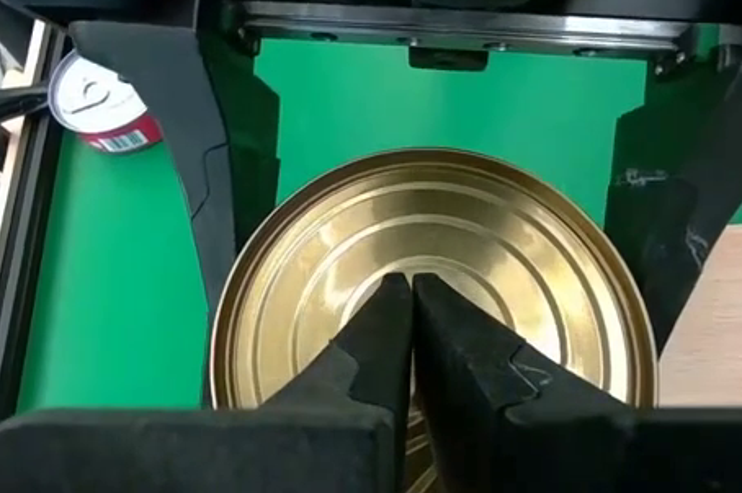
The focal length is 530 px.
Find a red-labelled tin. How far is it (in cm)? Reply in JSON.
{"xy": [95, 103], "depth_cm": 30.7}
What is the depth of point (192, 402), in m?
0.271
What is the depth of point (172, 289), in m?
0.291
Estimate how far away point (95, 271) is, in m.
0.298
